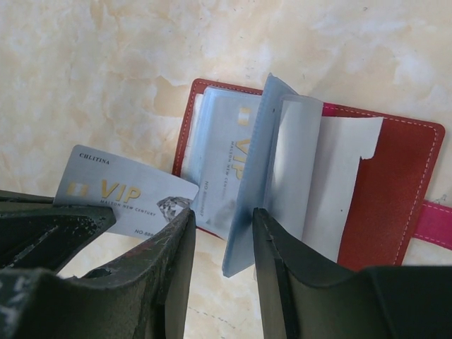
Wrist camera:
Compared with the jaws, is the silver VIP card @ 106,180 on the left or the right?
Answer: I'm going with left.
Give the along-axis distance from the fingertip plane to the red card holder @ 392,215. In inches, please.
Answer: About 0.4in.
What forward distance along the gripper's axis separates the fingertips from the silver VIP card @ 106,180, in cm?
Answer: About 4.0cm along the axis.
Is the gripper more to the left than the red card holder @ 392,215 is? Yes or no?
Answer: Yes
